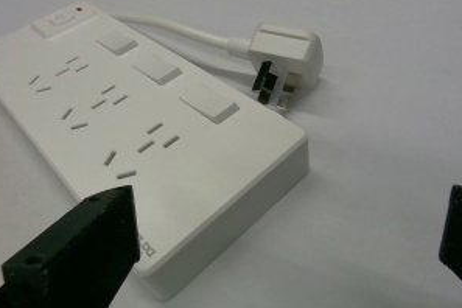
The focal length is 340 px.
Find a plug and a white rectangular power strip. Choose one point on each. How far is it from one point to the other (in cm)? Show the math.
Plug: at (283, 53), depth ~ 16.9 cm
White rectangular power strip: at (131, 120), depth ~ 15.8 cm
Gap across the image ~ 8.0 cm
Depth gap = 16.9 - 15.8 = 1.1 cm
Distance = sqrt(gap across the image**2 + depth gap**2) = sqrt(8.0**2 + 1.1**2) = 8.1 cm
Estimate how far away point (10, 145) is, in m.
0.192
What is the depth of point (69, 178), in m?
0.141
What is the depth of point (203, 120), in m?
0.153
